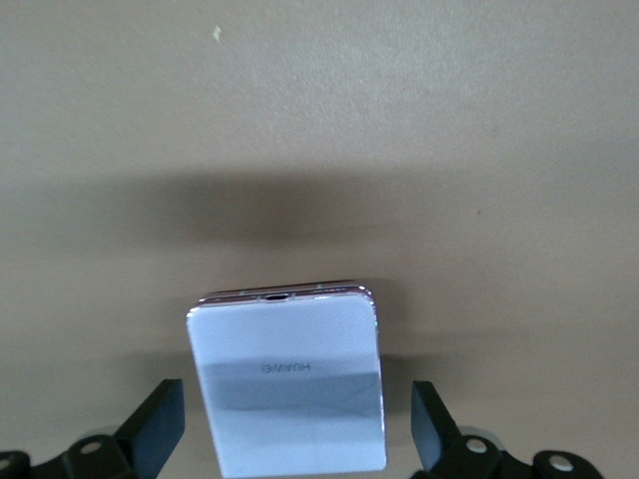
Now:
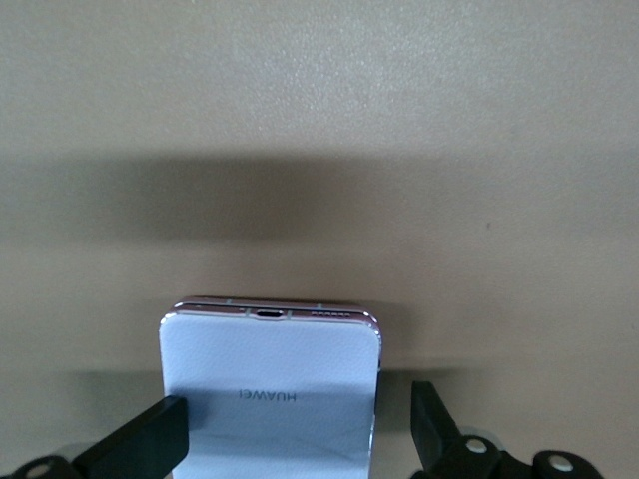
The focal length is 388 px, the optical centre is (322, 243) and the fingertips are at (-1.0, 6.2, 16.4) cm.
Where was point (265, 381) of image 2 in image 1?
[281, 355]
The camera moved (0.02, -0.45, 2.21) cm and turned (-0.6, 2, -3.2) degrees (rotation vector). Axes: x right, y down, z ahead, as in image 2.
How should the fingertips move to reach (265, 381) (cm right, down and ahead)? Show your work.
In image 1: (281, 355)
Lens distortion: small
Corrected for the turn = (281, 355) rotated by (0.6, -2, 3.2) degrees = (261, 348)
Parallax in y = 348 - 381 = -33 px
Pixels from centre = 348 - 243 = 105 px
Depth = (focal length * move down - pixels from centre * move ahead) / parallax = (388 * (-0.45) - 105 * 2.21) / (-33) = (-174.6 - 232.05) / (-33) = -406.65 / (-33) = 12.3 cm
Right of the camera = (x - centre x) * depth / focal length = (265 - 322) * 12.3 / 388 = -1.8 cm
Down from the camera = (y - centre y) * depth / focal length = (381 - 243) * 12.3 / 388 = 4.4 cm
From the fingertips = (right, down, depth) - fingertips = (-1.8, 4.4, 12.3) - (-1.0, 6.2, 16.4) = (-0.8, -1.8, -4.1) cm
Is that point where the fingertips would close? no
